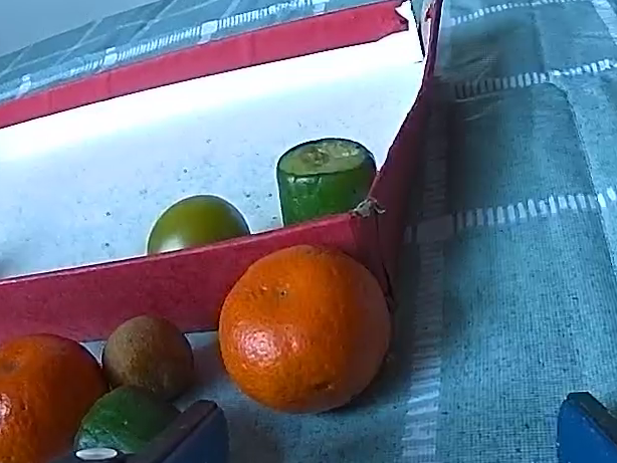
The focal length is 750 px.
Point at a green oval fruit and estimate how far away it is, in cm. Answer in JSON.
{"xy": [197, 221], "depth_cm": 23.6}
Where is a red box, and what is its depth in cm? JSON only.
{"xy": [35, 162], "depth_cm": 40.2}
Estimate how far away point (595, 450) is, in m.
0.11
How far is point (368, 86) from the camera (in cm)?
36.0
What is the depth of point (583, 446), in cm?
11.9
